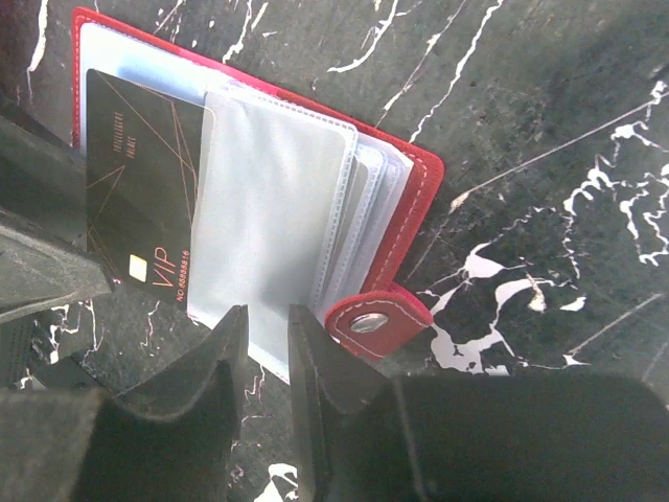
- How far off are the gripper fingertips from the thin dark credit card @ (144, 124) (millimetres)? Digits only.
= 79
